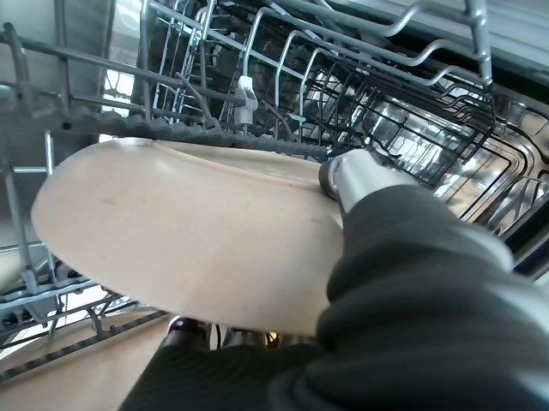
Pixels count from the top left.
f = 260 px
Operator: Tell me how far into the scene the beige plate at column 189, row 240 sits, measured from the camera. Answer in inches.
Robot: About 3.4 inches
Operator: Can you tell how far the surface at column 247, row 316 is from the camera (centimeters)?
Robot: About 8.3 centimeters
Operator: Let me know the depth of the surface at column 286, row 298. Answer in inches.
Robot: About 3.3 inches
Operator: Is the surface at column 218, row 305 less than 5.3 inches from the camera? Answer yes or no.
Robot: Yes
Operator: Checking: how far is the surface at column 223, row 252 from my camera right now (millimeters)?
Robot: About 86 millimeters
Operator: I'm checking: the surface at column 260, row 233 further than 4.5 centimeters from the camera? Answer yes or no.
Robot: Yes
